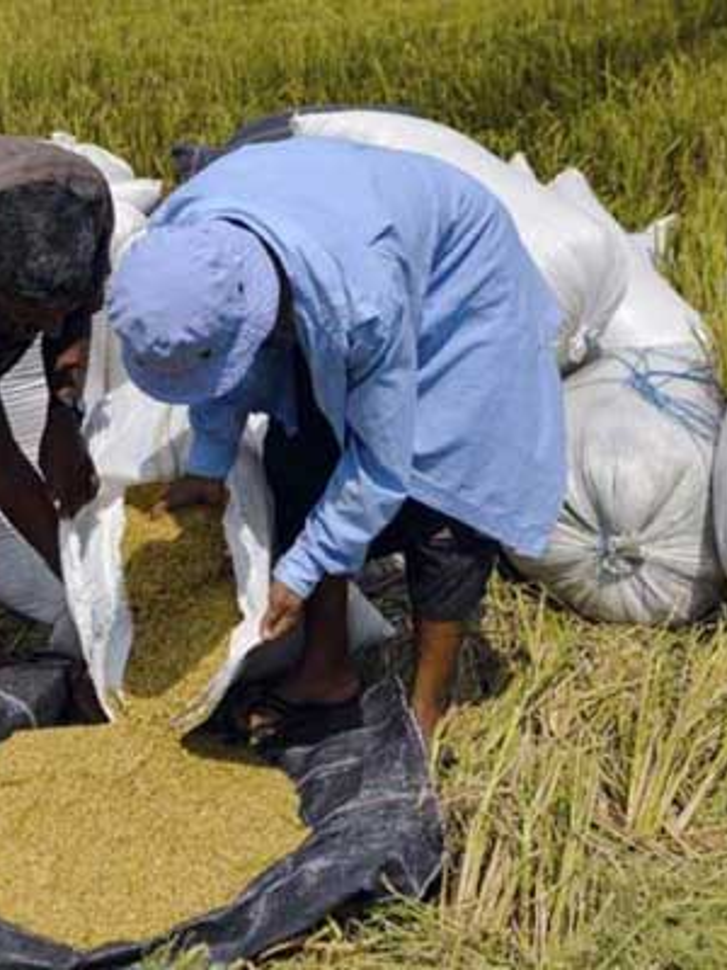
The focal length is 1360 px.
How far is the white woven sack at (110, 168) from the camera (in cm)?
323.4
